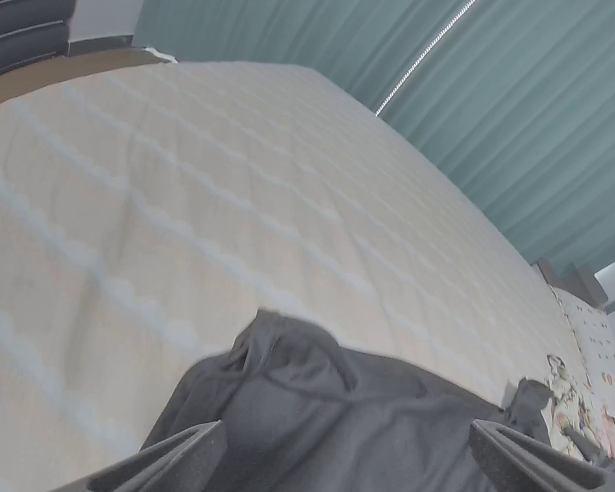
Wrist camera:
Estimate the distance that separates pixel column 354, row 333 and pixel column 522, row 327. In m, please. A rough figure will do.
I get 0.55 m.

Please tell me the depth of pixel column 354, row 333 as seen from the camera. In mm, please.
Roughly 240 mm from the viewpoint.

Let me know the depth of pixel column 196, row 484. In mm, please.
Pixel column 196, row 484 sits about 64 mm away.

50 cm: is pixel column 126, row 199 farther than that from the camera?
no

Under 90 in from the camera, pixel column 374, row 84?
yes

